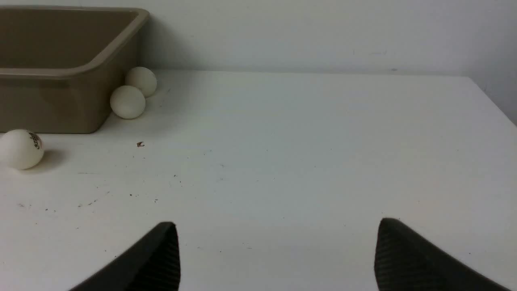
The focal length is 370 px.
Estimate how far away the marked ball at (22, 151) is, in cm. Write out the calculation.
True span ≈ 4.2 cm
Endpoints: (22, 129), (22, 170)
Apparent span = 170 − 129 = 41 px
Depth = focal length × true span / apparent span = 370 × 4.2 / 41 = 37.9 cm
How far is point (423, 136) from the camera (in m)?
0.451
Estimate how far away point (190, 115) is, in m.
0.485
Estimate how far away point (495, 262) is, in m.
0.296
